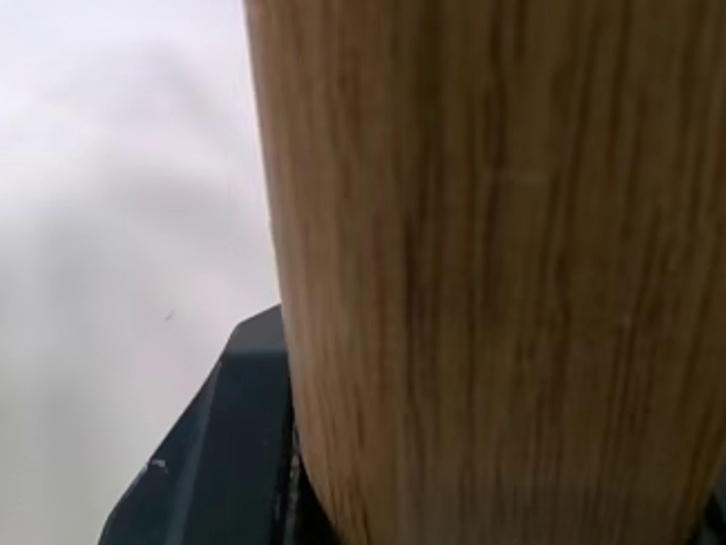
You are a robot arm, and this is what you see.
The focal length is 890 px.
The actual distance between the point at column 117, row 541 and the point at column 41, row 269 is close to 9 inches.
Between the point at column 94, row 365 and the point at column 41, row 269, the one that lies farther from the camera is the point at column 41, row 269.
From the viewpoint of this photo, the point at column 425, row 472 is 2 inches away.
The distance from the camera to the point at column 77, row 233 comes out to 11 inches.
Measured in 3D, the distance from the point at column 94, row 365 to the point at column 77, row 233 is 3 inches.
The distance from the point at column 722, row 488 to the point at column 425, row 472 is 1 inch.
